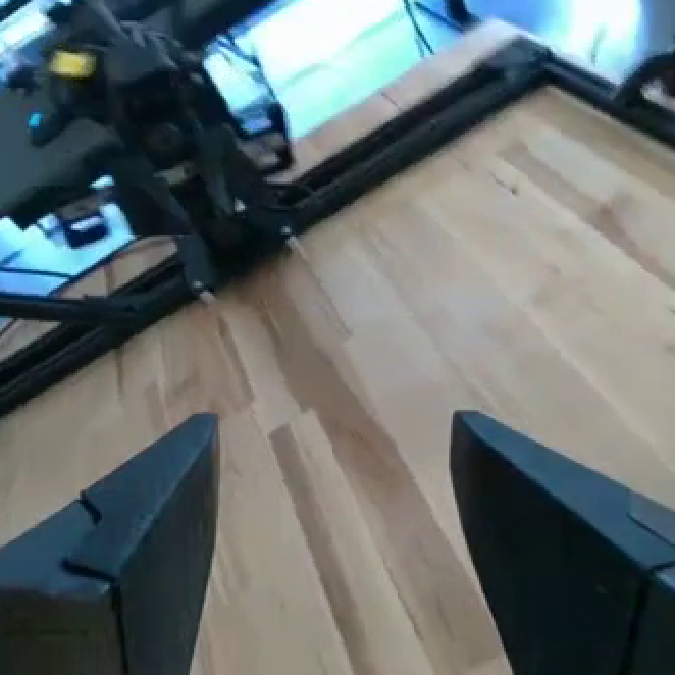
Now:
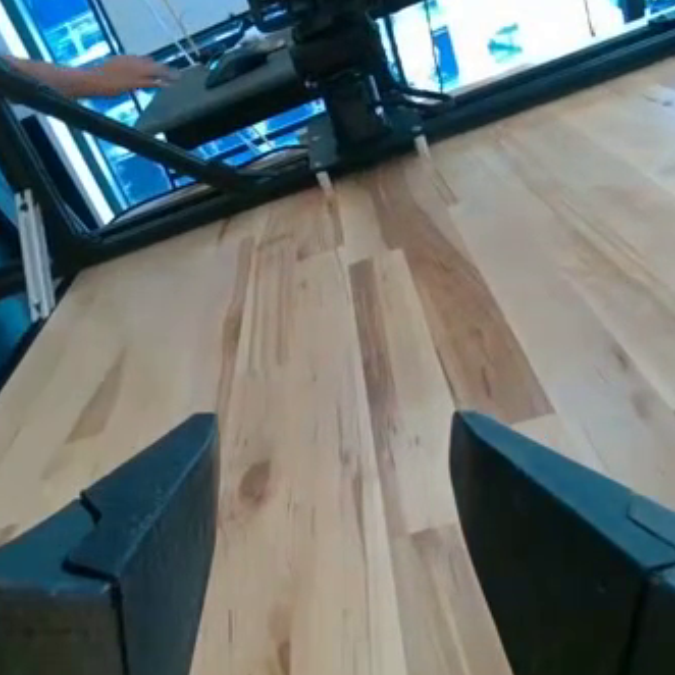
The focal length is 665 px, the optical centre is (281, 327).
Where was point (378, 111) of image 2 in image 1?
[240, 209]
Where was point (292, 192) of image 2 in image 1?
[177, 309]
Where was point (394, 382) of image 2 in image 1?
[359, 613]
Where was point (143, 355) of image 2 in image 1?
hidden
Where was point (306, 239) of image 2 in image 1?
[214, 389]
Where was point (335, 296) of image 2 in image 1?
[269, 484]
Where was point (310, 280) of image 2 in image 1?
[237, 458]
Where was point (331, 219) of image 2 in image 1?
[230, 355]
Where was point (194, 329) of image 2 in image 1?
hidden
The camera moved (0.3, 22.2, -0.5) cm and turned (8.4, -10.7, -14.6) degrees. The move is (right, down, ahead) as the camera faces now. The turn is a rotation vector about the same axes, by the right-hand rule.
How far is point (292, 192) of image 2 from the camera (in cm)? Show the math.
Same point in image 1: (177, 309)
Lens distortion: small
Corrected for the turn = (177, 309) rotated by (-8.4, 10.7, 14.6) degrees = (296, 396)
Shift in y = 396 - 192 = 204 px
Pixels from centre = 396 - 327 = 69 px
Depth = (focal length * move down - pixels from centre * move ahead) / shift = (665 * 22.2 - 69 * (-0.5)) / 204 = (14763 - (-34.5)) / 204 = 14797.5 / 204 = 72.5 cm
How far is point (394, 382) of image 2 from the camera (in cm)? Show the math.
Same point in image 1: (359, 613)
Lens distortion: small
Corrected for the turn = (359, 613) rotated by (-8.4, 10.7, 14.6) degrees = (402, 777)
Shift in y = 777 - 382 = 395 px
Pixels from centre = 777 - 327 = 450 px
Depth = (focal length * move down - pixels from centre * move ahead) / shift = (665 * 22.2 - 450 * (-0.5)) / 395 = (14763 - (-225)) / 395 = 14988 / 395 = 37.9 cm
